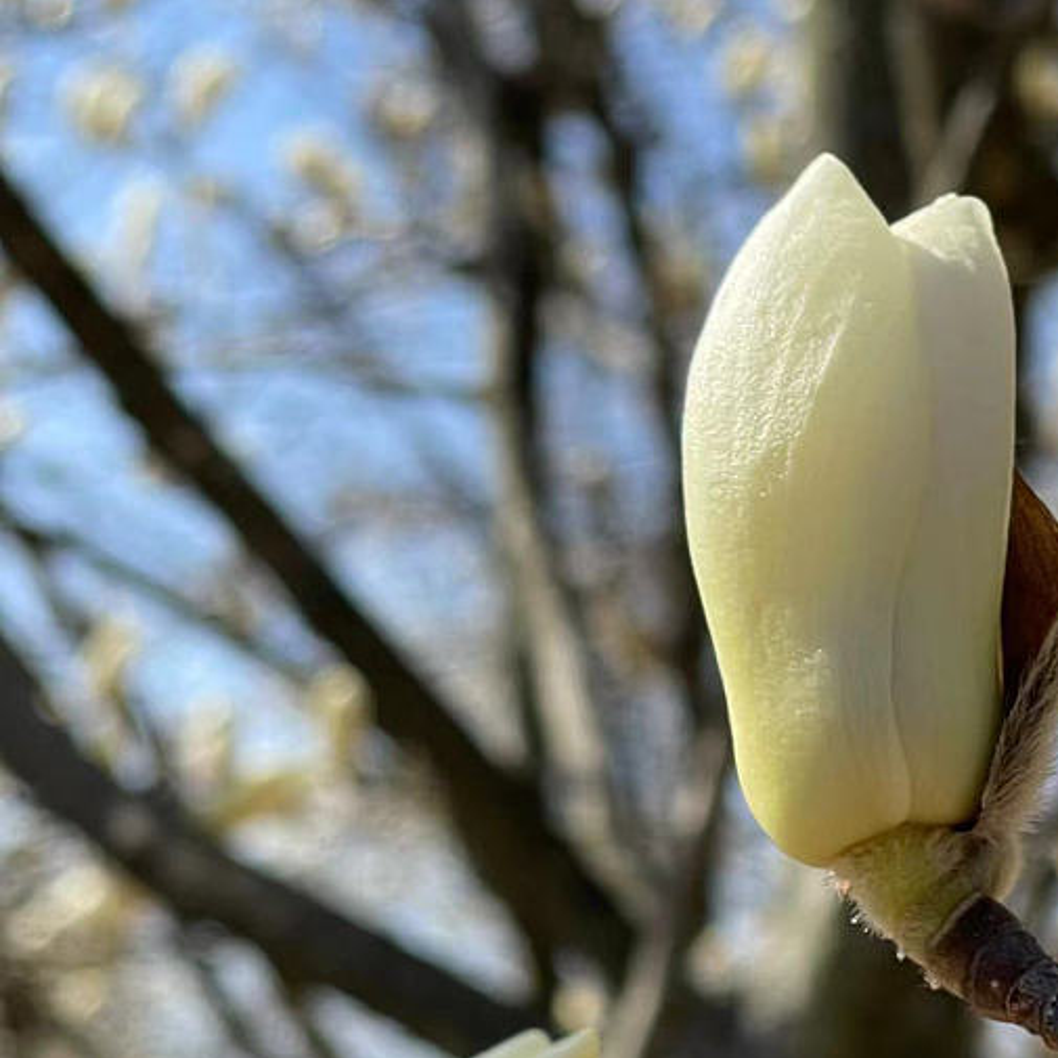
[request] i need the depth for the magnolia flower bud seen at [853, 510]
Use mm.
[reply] 272 mm
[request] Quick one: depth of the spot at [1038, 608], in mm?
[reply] 278 mm
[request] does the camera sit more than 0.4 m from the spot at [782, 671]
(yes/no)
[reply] No
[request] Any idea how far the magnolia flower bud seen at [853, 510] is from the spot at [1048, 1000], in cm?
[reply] 4.3 cm
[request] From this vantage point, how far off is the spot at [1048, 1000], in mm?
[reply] 265 mm
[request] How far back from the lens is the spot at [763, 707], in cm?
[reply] 27.4 cm
